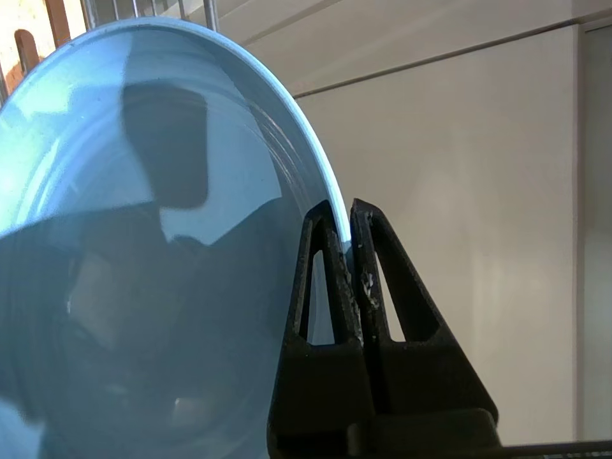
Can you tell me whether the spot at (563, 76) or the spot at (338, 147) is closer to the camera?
The spot at (563, 76).
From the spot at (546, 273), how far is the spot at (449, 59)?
160 mm.
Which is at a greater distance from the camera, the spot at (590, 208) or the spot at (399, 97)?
The spot at (399, 97).
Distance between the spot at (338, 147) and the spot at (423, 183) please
89 mm.
